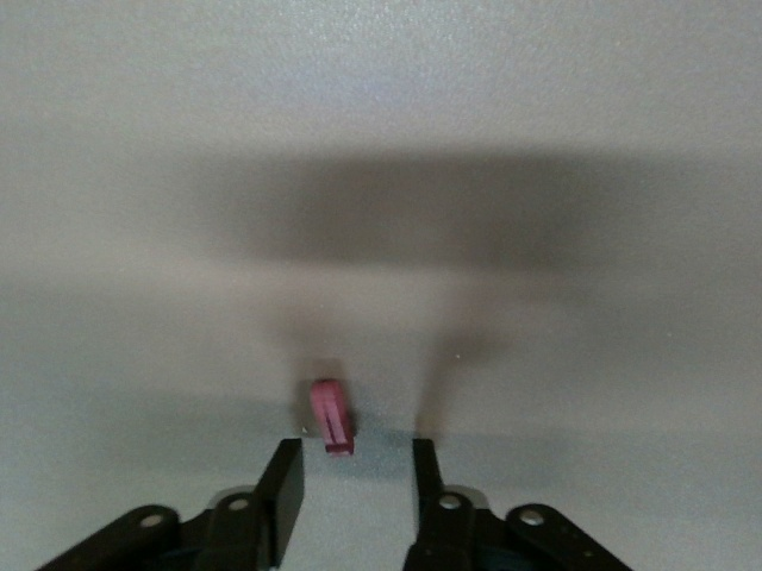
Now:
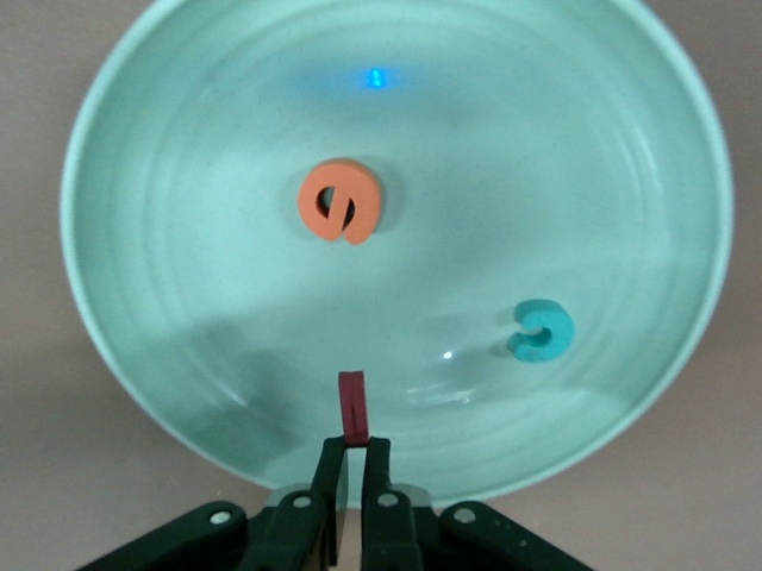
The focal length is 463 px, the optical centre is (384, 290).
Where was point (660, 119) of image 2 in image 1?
out of view
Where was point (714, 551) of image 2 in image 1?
[98, 443]
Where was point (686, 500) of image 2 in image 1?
[10, 319]
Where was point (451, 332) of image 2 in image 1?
out of view
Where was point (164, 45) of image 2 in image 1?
out of view
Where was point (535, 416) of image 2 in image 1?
out of view
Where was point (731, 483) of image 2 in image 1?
[65, 300]
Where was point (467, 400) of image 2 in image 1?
out of view
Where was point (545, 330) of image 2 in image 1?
out of view
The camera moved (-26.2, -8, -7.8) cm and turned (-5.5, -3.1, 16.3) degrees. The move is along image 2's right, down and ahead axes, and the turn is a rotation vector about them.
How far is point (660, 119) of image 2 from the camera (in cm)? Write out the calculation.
Same point in image 1: out of view, so can't triangulate
Depth by eye ≈ 12.2 cm
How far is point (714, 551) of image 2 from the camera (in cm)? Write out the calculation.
Same point in image 1: (98, 443)
Lens distortion: small
With the camera's turn undone = (98, 443) rotated by (5.5, 3.1, -16.3) degrees = (184, 458)
Shift in x = 184 - 714 = -530 px
Pixels from centre = 184 - 384 = -200 px
Depth = (focal length × move right - pixels from centre × move ahead) / shift = (463 × (-26.2) - (-200) × (-7.8)) / (-530) = (-12130.6 - 1560) / (-530) = -13690.6 / (-530) = 25.8 cm
